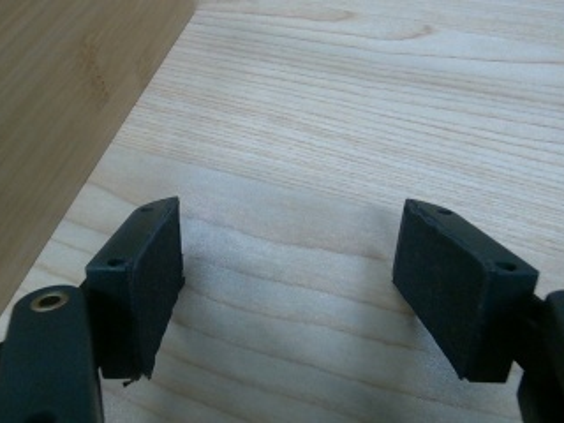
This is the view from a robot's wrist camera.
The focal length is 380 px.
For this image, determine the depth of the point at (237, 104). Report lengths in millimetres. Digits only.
137

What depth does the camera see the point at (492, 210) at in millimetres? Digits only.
121

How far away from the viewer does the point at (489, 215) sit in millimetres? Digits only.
120

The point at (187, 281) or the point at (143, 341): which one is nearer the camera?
point at (143, 341)

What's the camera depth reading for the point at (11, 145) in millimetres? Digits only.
85

